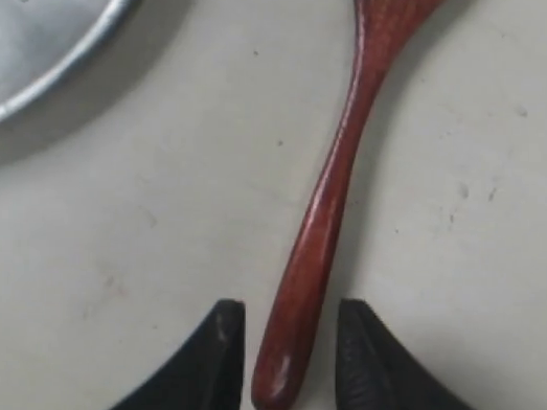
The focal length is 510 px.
end effector approach distance the steel bowl at 32,22: 60 millimetres
Vertical direction from the gripper's centerline to the reddish-brown glossy wooden spoon at 395,0 in wrist view: Up
the steel bowl at 32,22 left-right relation to gripper: Left
gripper lateral delta to the reddish-brown glossy wooden spoon at 395,0: 28 millimetres right
Cam view up-or-down from the tool axis for the steel bowl at 32,22: Up
